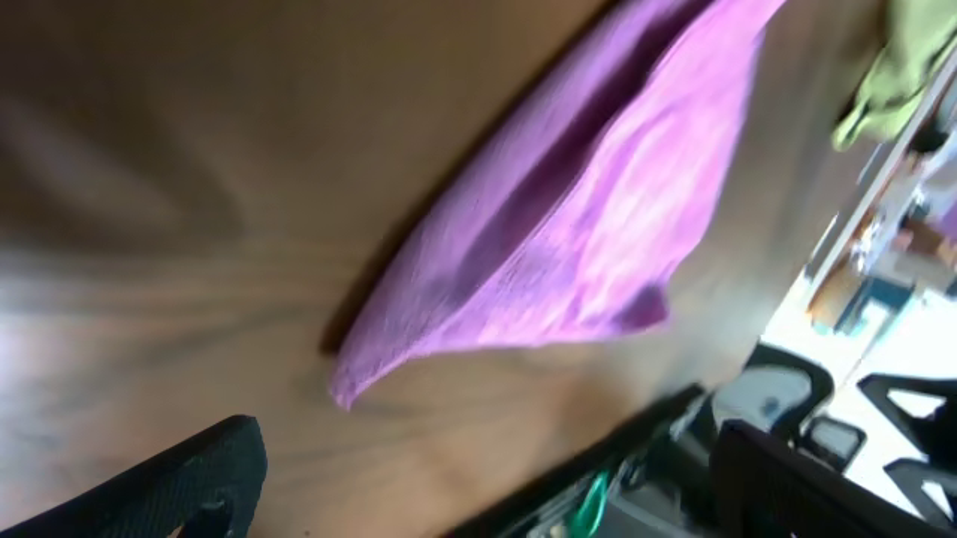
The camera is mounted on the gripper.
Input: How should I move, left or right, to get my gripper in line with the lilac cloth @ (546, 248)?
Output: Right.
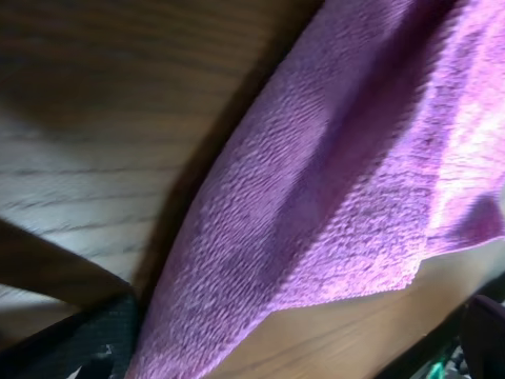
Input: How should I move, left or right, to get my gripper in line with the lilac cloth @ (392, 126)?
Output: Right.
